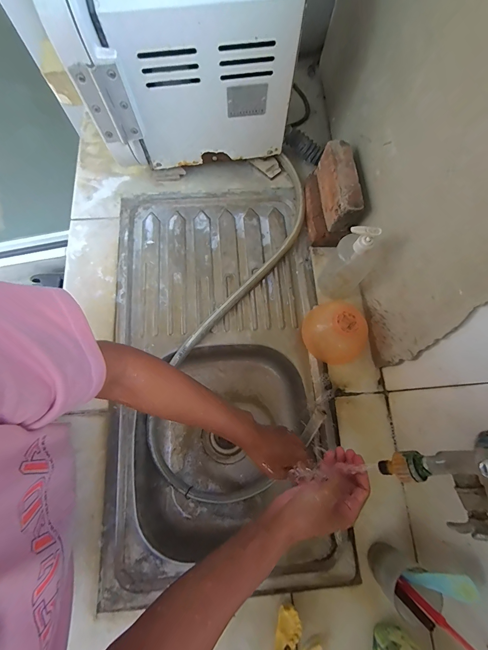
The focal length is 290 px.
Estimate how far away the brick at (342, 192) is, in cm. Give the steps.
Edges: (328, 141), (346, 232)
True size ≈ 17.7 cm
Size in pixels = sqrt((346 - 328)^2 + (232 - 141)^2) = 93 px
Depth = focal length * true size / size in pixels = 290 * 17.7 / 93 = 55.2 cm
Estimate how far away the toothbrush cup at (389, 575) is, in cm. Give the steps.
Edges: (368, 549), (430, 629)
True size ≈ 14.5 cm
Size in pixels = sqrt((430 - 368)^2 + (629 - 549)^2) = 101 px
Depth = focal length * true size / size in pixels = 290 * 14.5 / 101 = 41.6 cm
